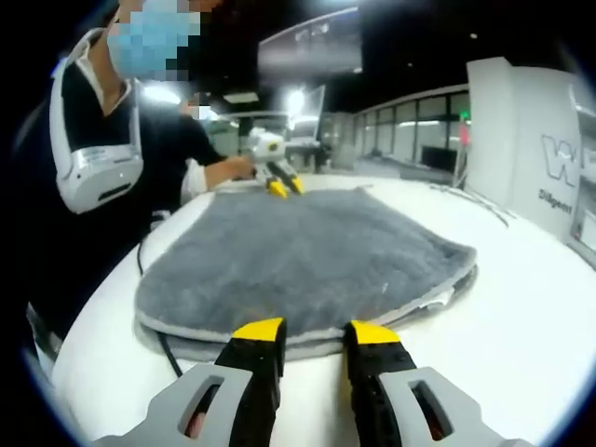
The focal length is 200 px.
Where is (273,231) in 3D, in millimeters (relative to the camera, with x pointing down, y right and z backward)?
(0, -46, -244)

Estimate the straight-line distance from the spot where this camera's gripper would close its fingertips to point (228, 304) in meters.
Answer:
0.071

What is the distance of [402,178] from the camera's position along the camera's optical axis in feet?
6.776

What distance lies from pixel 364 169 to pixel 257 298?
259.5 centimetres

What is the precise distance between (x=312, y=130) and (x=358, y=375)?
794 millimetres

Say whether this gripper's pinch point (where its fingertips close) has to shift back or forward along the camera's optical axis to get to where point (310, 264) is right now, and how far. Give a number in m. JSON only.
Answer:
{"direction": "forward", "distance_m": 0.051}

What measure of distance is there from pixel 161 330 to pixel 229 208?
25.5cm

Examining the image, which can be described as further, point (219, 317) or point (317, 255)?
point (317, 255)

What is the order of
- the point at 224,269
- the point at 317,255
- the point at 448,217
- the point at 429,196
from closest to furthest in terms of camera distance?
the point at 224,269, the point at 317,255, the point at 448,217, the point at 429,196

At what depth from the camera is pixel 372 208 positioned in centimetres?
32.1

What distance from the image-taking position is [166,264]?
0.164 m

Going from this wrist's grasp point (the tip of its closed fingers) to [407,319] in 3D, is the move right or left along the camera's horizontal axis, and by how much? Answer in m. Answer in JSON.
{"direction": "right", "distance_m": 0.061}

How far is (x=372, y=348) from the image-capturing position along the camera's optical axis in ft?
0.253

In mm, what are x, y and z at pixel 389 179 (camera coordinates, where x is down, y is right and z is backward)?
(-234, 356, -812)

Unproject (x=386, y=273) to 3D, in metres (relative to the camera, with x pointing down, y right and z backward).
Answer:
(0.038, 0.069, -0.166)

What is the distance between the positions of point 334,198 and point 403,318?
28.6 centimetres

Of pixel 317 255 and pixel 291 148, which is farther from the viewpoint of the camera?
pixel 291 148

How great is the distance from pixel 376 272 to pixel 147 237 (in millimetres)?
318

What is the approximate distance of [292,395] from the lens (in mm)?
75

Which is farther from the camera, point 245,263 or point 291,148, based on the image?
point 291,148

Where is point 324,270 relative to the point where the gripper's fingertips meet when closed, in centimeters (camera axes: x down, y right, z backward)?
(-2.1, 0.2, -4.4)

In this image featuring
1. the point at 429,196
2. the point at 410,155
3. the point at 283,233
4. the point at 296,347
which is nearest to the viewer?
the point at 296,347

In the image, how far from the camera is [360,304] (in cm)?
13.6

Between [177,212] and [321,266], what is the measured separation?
1.079 ft

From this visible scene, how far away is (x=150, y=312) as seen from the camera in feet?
0.352

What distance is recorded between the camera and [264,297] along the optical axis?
0.457 ft

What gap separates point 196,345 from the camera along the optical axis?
9.6 centimetres
